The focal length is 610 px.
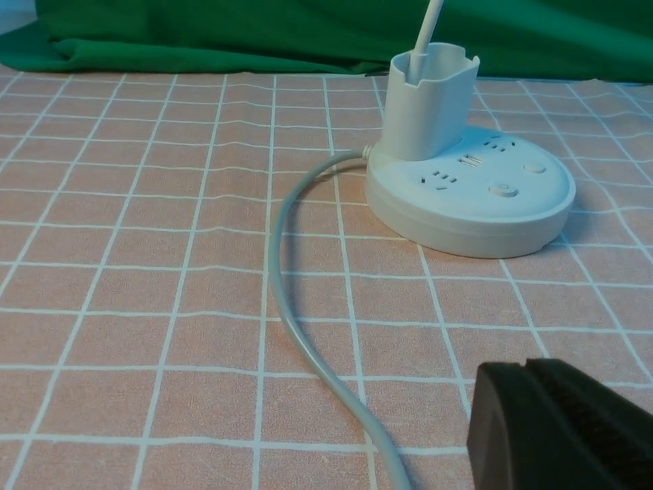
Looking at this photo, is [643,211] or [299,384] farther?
[643,211]

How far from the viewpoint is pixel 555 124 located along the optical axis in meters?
0.540

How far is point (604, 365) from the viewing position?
316mm

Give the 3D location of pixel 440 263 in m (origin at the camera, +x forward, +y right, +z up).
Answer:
(0.375, 0.068, -0.011)

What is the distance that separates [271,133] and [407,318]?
9.08 inches

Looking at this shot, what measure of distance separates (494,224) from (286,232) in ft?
0.412

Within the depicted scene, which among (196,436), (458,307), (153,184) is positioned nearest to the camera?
(196,436)

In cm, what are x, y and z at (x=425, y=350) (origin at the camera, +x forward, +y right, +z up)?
(31.6, 5.0, -5.4)

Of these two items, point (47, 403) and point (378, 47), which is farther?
point (378, 47)

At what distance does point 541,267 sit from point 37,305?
28.9 cm

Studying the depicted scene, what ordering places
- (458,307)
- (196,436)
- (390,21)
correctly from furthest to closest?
(390,21)
(458,307)
(196,436)

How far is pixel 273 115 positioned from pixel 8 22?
1.242 ft

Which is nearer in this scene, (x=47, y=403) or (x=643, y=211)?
(x=47, y=403)

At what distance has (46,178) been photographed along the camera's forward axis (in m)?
0.425

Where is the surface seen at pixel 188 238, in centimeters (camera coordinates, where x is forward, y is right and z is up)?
(37.9, -8.6, 0.4)

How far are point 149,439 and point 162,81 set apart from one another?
1.314 feet

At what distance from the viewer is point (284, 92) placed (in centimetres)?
56.9

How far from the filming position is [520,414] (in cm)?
9.8

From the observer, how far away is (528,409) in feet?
0.326

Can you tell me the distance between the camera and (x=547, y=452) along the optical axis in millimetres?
90

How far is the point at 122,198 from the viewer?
0.410m

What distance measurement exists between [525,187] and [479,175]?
2.9cm

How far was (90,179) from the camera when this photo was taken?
42.7 cm
